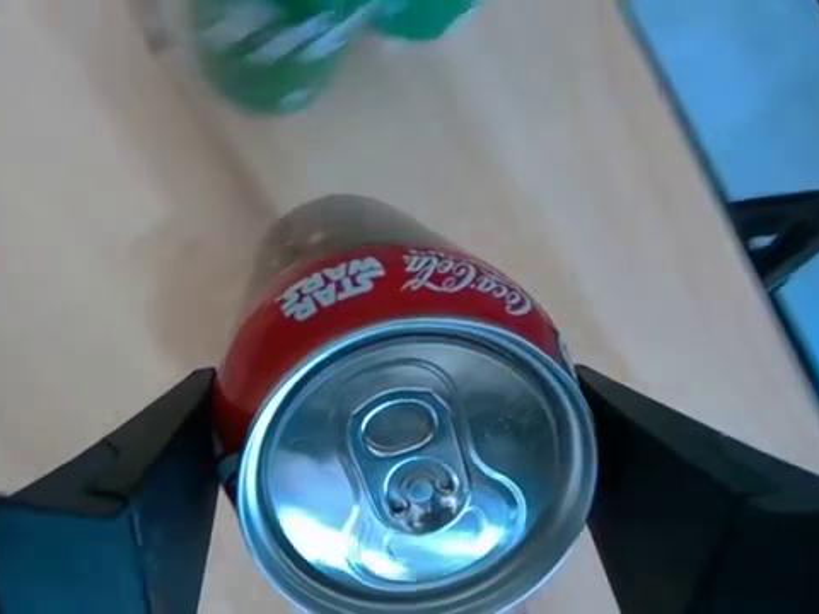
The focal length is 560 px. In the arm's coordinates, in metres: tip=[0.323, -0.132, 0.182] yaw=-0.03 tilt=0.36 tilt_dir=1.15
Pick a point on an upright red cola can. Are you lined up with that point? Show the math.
Upright red cola can: at (396, 425)
Where the gripper would land: (388, 399)
Gap right in the picture ≈ -0.005 m
Gap up in the picture ≈ 0.002 m
Picture right, in the arm's axes = (cos(yaw), sin(yaw)) = (cos(-0.03), sin(-0.03)) = (1.000, -0.030)
Picture up, in the arm's axes = (-sin(yaw), cos(yaw)) = (0.030, 1.000)
Move = gap right · picture right + gap up · picture up = -0.005 · (1.000, -0.030) + 0.002 · (0.030, 1.000) = (-0.005, 0.002) m
New position = tip + move = (0.323, -0.132) + (-0.005, 0.002) = (0.318, -0.130) m
Distance to move = √((-0.005)² + 0.002²) = 0.005 m
Lined up (within 0.02 m)? 0.005 < 0.02, so yes
